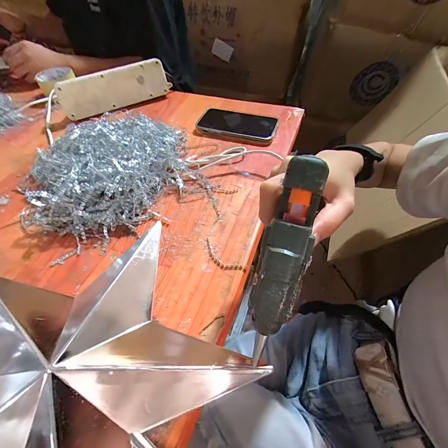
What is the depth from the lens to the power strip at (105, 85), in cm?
54.9
